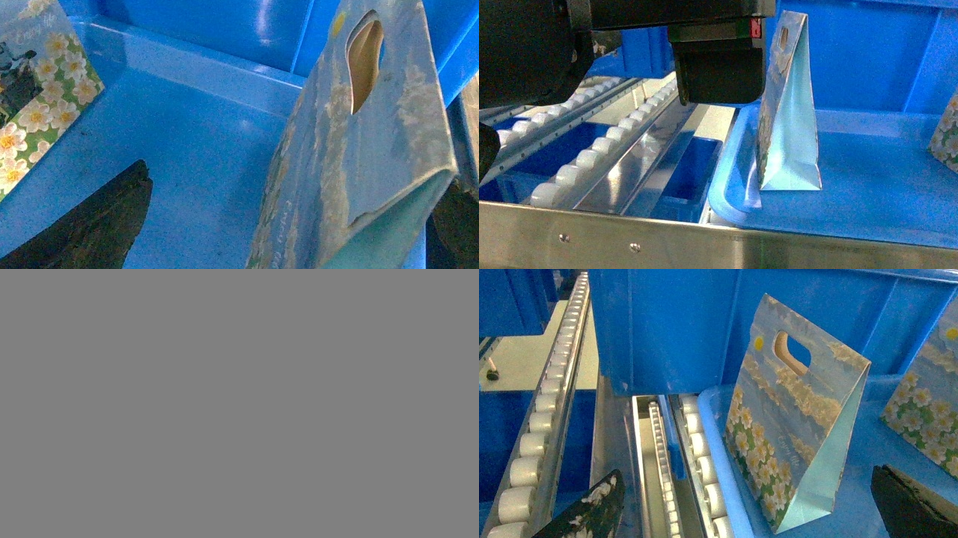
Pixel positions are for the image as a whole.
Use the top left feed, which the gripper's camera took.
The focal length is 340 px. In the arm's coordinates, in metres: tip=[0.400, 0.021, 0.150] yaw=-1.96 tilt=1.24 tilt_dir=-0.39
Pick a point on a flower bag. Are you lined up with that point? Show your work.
Flower bag: at (362, 140)
Going straight down, the gripper lands at: (279, 221)
Offset right in the picture: about 0.017 m
Offset up in the picture: about 0.000 m
Picture right, in the arm's axes = (cos(yaw), sin(yaw)) = (cos(-1.96), sin(-1.96)) = (-0.379, -0.925)
Picture up, in the arm's axes = (-sin(yaw), cos(yaw)) = (0.925, -0.379)
Move = offset right * picture right + offset up * picture up = 0.017 * (-0.379, -0.925) + 0.000 * (0.925, -0.379) = (-0.006, -0.016) m
Target = tip + move = (0.400, 0.021) + (-0.006, -0.016) = (0.394, 0.005) m
Length of the move = sqrt((-0.006)^2 + (-0.016)^2) = 0.017 m
Lined up (within 0.02 m)? 0.017 < 0.02, so yes
